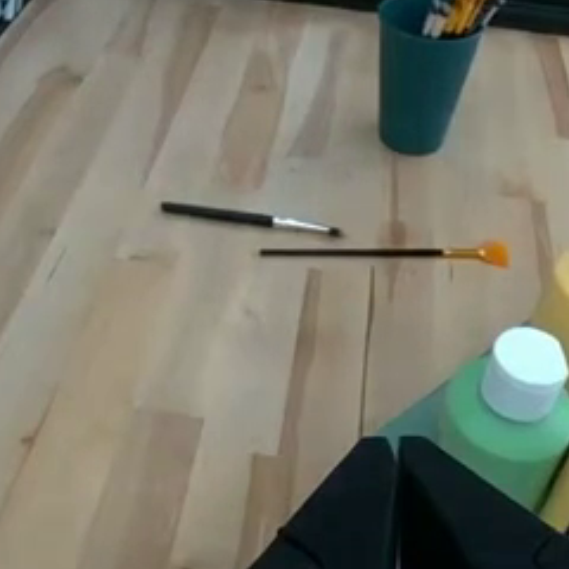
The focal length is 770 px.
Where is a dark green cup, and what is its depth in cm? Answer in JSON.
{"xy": [423, 65], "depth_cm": 56.2}
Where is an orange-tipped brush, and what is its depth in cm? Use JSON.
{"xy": [491, 252], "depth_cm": 55.8}
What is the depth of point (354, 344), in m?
0.486
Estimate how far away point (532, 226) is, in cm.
58.4
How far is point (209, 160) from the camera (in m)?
0.603
